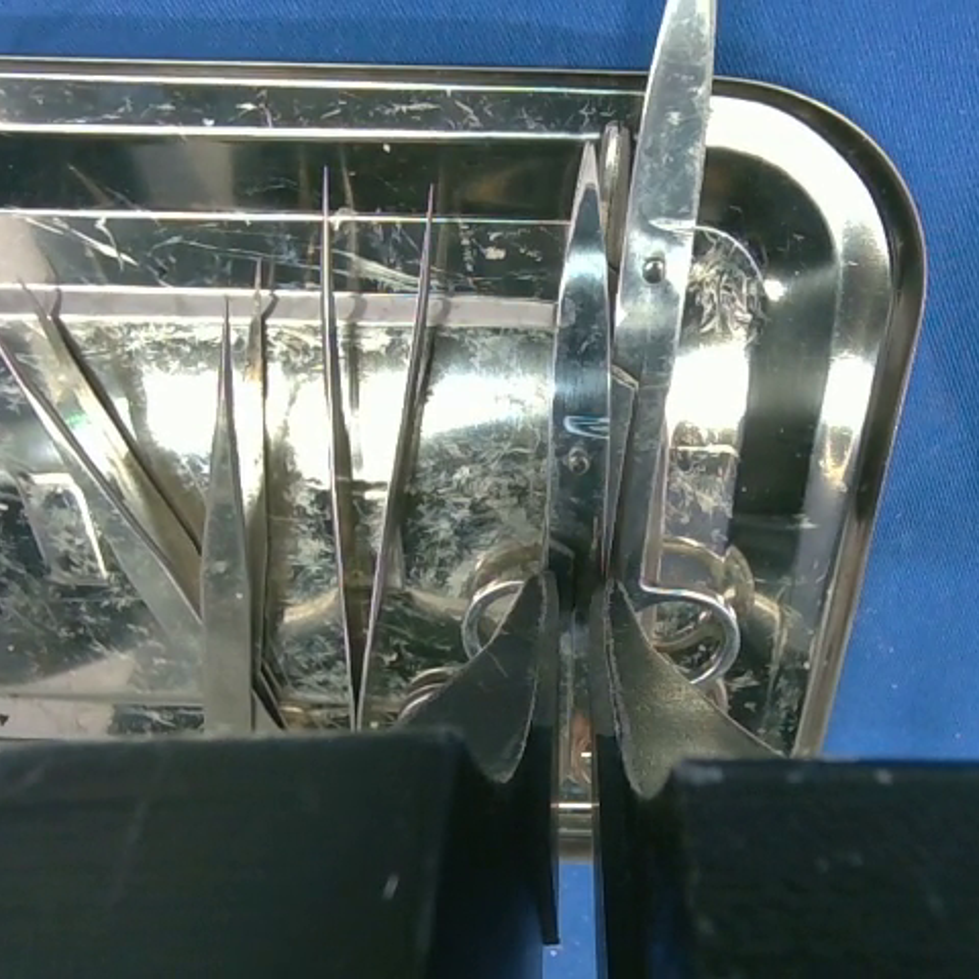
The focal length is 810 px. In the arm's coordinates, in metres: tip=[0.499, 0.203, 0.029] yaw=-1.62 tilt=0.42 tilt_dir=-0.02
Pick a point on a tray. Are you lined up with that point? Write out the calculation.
Tray: pixel (133, 188)
Where the gripper would land: (577, 572)
Gap right in the picture ≈ -0.069 m
Gap up in the picture ≈ 0.072 m
Picture right, in the arm's axes = (cos(yaw), sin(yaw)) = (cos(-1.62), sin(-1.62)) = (-0.049, -0.999)
Picture up, in the arm's axes = (-sin(yaw), cos(yaw)) = (0.999, -0.049)
Move = gap right × picture right + gap up × picture up = -0.069 × (-0.049, -0.999) + 0.072 × (0.999, -0.049) = (0.075, 0.065) m
Goal = tip + move = (0.499, 0.203) + (0.075, 0.065) = (0.574, 0.268) m
Length of the move = √(0.075² + 0.065²) = 0.099 m
Lined up (within 0.02 m)? 0.099 ≥ 0.02, so no
